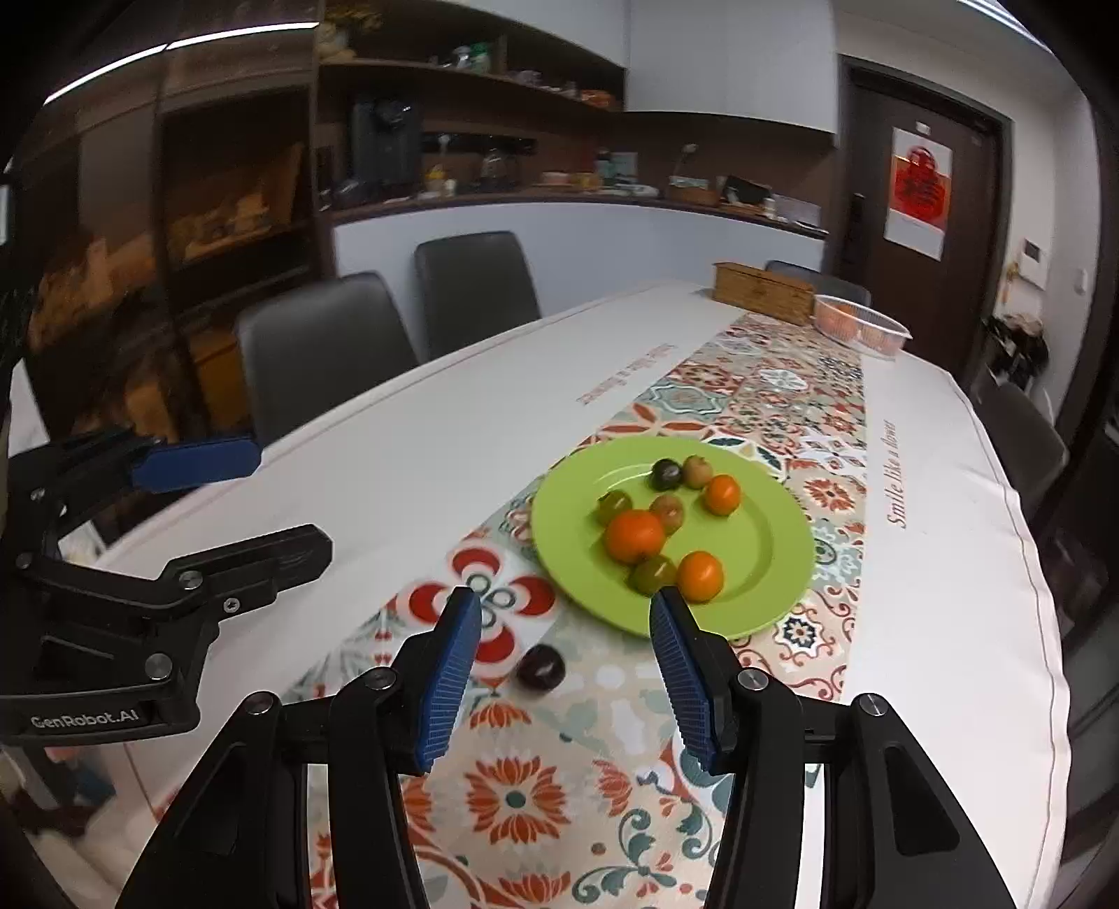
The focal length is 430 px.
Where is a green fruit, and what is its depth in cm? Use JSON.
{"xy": [654, 573], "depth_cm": 26.3}
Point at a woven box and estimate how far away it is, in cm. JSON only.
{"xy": [782, 298], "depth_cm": 87.6}
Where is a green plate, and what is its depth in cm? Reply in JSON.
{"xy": [763, 547], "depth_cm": 30.5}
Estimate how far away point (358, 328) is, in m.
0.812
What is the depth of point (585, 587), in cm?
26.5
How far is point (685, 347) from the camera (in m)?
0.673
